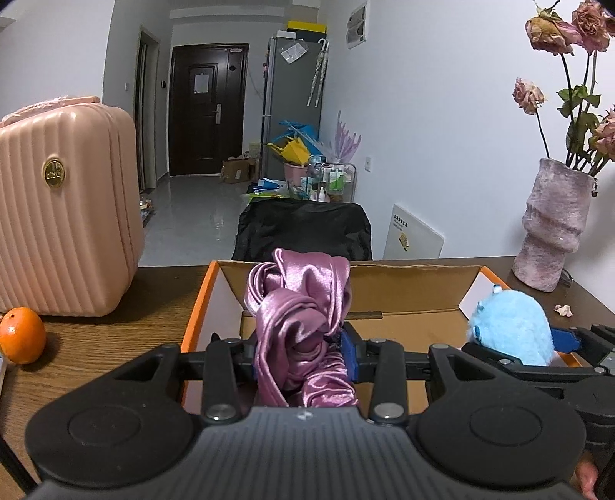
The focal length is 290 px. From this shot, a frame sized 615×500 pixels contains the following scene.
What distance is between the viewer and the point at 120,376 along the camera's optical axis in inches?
2.70

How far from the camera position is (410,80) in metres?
1.144

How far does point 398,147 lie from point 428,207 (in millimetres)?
406

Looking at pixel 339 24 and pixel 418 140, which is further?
pixel 339 24

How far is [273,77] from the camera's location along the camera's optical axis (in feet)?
7.650

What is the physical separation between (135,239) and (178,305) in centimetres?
10.3

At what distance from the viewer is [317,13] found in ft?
8.150

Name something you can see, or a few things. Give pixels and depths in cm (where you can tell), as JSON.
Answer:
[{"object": "orange", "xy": [21, 335]}, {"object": "table", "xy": [96, 346], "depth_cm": 23.6}, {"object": "pink suitcase", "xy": [65, 208], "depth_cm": 19.5}, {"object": "open cardboard box", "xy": [408, 292], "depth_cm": 32.9}]

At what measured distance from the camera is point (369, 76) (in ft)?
5.048

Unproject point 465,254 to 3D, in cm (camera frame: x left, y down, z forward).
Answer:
(-57.8, -1.0, 93.2)

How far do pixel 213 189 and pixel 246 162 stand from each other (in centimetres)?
66.2

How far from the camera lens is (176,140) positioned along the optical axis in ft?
12.830

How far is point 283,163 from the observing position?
2.678 metres

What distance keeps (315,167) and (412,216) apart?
95.7 centimetres

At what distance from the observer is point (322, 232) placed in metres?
1.097

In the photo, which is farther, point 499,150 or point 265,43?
point 265,43

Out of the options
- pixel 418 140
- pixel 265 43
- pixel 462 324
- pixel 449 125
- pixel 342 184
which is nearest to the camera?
pixel 462 324

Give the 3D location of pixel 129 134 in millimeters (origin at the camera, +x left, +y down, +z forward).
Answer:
(212, -147, 275)
